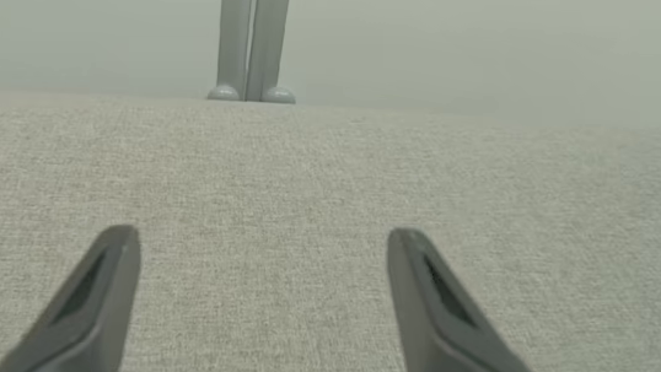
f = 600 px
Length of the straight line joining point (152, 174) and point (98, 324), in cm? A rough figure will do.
22 centimetres

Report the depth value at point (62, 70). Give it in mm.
652 millimetres

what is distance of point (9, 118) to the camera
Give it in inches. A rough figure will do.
13 inches

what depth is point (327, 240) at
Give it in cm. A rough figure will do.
26 centimetres

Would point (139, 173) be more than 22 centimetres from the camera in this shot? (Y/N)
Y

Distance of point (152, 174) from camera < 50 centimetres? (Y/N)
Y

